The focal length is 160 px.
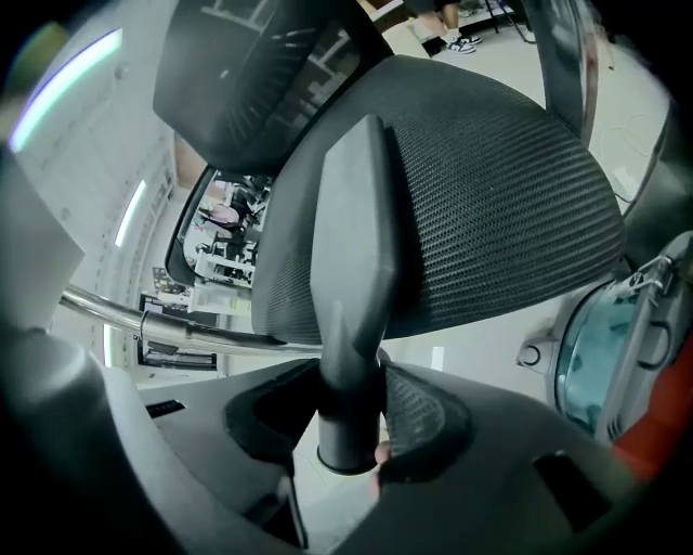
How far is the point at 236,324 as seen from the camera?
124.25 inches

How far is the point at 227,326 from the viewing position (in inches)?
154.02

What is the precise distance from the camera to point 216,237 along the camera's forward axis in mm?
1542

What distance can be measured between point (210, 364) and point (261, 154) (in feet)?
19.134

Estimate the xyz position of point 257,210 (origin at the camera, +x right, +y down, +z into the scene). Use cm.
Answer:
(-216.5, -161.9, 331.1)

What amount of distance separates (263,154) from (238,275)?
3305mm

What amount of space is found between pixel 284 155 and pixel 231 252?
196.1cm

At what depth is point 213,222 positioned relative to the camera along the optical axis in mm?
1605

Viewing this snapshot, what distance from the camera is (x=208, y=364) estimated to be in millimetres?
3588

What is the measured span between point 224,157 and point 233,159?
0.025 metres

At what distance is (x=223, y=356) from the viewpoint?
149.26 inches

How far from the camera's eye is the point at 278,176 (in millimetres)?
396

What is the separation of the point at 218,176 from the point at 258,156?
239.1cm

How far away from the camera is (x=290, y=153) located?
0.366 metres

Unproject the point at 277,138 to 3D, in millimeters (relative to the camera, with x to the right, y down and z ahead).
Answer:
(-179, -349, 306)

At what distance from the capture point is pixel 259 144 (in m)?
0.305

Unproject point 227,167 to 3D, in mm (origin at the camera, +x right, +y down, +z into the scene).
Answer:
(-334, -308, 329)
